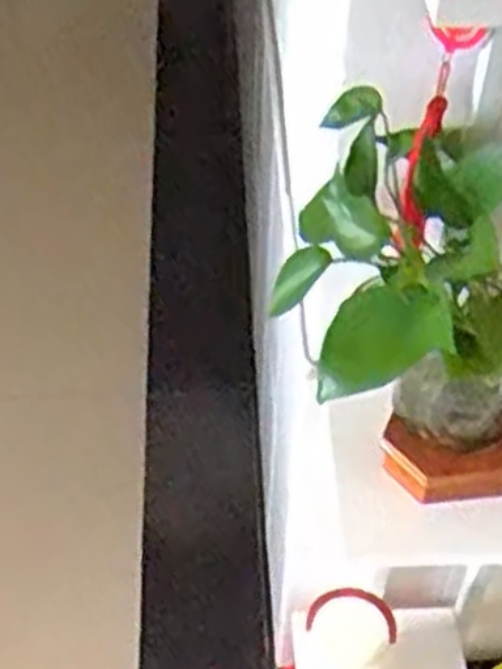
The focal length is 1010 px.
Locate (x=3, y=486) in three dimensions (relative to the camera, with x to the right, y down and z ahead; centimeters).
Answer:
(-53.6, 32.9, 217.4)

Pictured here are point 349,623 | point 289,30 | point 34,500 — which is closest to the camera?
point 349,623

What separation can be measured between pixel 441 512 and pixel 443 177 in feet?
0.89

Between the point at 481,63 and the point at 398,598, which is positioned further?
the point at 398,598

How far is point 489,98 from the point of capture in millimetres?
716

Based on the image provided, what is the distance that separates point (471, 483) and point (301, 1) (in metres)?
0.72

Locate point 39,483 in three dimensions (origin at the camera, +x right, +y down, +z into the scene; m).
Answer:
(-0.437, 0.309, 2.079)

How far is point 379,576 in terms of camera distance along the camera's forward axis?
1.17 meters

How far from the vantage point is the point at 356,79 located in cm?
72.3

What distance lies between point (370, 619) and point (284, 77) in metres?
0.68

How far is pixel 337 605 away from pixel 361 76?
609mm

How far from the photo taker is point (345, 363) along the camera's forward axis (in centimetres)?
63.6

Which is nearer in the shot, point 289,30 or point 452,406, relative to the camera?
point 452,406

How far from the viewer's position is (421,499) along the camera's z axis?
0.79 metres

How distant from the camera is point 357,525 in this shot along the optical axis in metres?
0.84

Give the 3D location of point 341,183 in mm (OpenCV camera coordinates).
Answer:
(62, -103, 704)

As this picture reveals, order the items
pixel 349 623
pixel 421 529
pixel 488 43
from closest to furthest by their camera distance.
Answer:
pixel 488 43
pixel 421 529
pixel 349 623

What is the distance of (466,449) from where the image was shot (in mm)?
768

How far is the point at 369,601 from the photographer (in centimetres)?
109.4

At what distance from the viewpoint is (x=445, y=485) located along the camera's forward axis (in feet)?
2.54

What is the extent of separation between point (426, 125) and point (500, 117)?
0.166 ft

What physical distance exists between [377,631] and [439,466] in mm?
391
